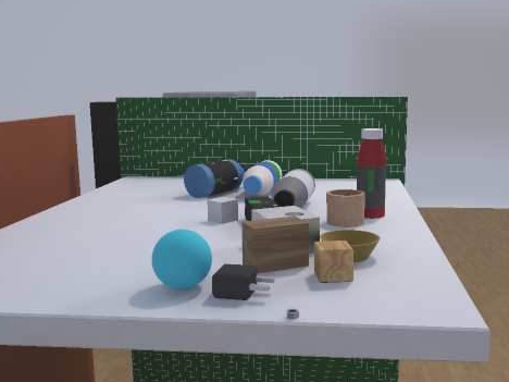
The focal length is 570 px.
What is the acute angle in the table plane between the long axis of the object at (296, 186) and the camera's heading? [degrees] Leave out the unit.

14

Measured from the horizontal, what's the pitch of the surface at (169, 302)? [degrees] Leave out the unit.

0

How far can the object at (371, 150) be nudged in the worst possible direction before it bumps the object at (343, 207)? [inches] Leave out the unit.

0.6

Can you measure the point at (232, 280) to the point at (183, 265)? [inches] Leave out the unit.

1.9

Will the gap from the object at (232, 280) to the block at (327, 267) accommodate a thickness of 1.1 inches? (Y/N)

Y

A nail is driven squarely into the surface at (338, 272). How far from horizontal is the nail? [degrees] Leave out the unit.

0

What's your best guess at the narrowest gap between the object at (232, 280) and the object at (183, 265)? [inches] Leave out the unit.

0.4

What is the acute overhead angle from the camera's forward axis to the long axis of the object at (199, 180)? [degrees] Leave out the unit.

37

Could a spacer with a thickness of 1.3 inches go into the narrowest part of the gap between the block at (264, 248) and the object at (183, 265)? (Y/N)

Y

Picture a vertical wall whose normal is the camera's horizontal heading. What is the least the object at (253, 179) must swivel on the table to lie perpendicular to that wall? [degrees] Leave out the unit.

14

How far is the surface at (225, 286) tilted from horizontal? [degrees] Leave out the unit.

89

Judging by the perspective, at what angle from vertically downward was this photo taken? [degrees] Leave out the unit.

80

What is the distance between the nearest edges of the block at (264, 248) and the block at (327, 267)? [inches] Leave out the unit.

0.8

